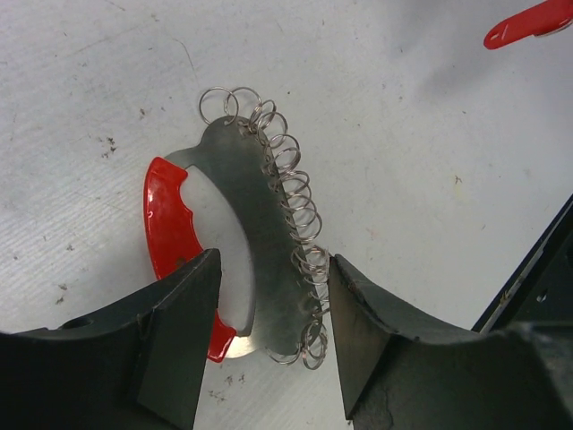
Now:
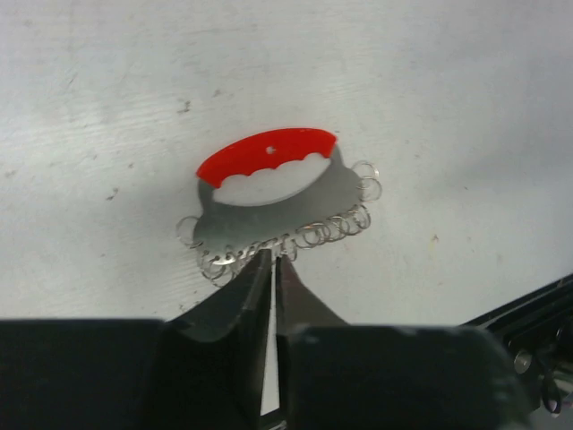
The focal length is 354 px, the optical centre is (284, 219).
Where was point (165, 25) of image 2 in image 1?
[37, 52]
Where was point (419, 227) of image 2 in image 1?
[436, 174]
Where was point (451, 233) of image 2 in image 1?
[470, 167]
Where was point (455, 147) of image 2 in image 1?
[434, 72]
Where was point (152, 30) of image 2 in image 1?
[23, 64]
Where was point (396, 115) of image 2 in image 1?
[359, 60]
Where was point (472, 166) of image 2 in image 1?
[459, 85]
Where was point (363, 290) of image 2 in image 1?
[409, 272]
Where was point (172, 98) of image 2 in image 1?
[87, 140]
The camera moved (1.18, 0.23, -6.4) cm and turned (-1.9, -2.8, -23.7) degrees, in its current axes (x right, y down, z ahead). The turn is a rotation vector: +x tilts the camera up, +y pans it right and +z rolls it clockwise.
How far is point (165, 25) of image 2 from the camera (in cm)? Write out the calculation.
Same point in image 1: (37, 52)
Lens distortion: small
Without the rotation = (37, 52) rotated by (1.9, 2.8, 23.7) degrees = (145, -39)
Parallax in y = -39 - 25 = -64 px
Pixels from centre = -39 - 219 = -258 px
Depth = (focal length * move down - pixels from centre * move ahead) / parallax = (354 * 0.23 - (-258) * (-6.4)) / (-64) = (81.42 - 1651.2) / (-64) = -1569.78 / (-64) = 24.5 cm
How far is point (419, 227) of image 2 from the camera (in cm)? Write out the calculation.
Same point in image 1: (436, 174)
Lens distortion: small
Without the rotation = (436, 174) rotated by (1.9, 2.8, 23.7) degrees = (465, 231)
Parallax in x = 465 - 419 = 46 px
Pixels from centre = 465 - 284 = 181 px
Depth = (focal length * move right - pixels from centre * move ahead) / parallax = (354 * 1.18 - 181 * (-6.4)) / 46 = (417.72 - (-1158.4)) / 46 = 1576.12 / 46 = 34.3 cm
